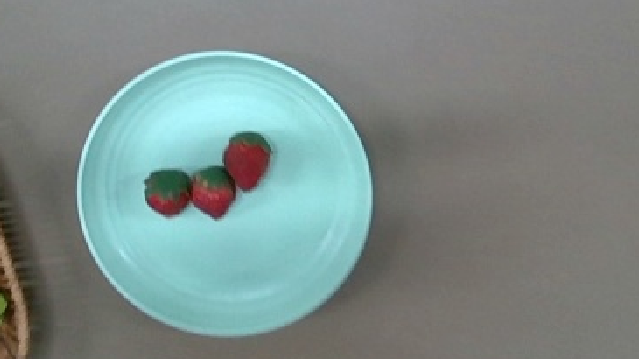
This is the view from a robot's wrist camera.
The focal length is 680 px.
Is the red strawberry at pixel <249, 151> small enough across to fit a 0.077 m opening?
yes

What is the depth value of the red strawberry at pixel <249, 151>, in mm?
Around 442 mm.

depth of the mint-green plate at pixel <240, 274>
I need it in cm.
Looks like 48.8 cm.

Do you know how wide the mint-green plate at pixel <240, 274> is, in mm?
198 mm, roughly.

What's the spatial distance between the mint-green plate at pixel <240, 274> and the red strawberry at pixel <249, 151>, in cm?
My estimate is 10.1 cm.

